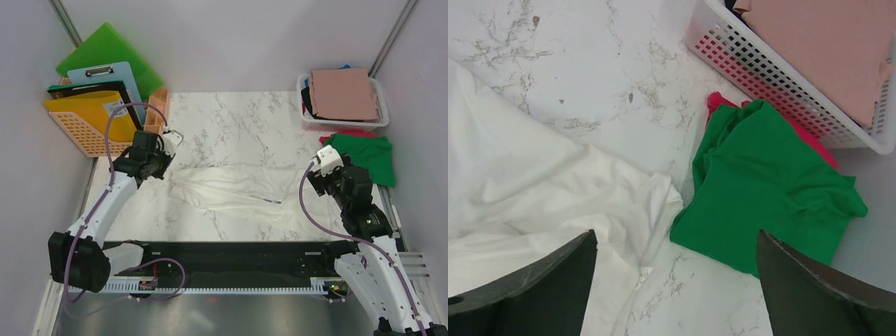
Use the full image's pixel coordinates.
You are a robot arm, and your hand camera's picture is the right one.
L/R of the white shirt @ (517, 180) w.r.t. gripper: left
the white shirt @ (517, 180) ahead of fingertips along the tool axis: 12.2 cm
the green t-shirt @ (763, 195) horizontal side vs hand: right
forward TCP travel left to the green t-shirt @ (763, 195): 15.7 cm
